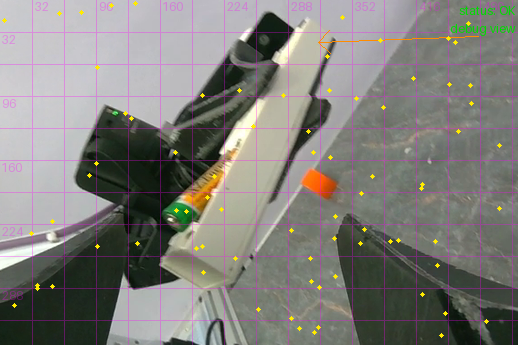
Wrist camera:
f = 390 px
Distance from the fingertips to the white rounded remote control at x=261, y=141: 3.6 cm.
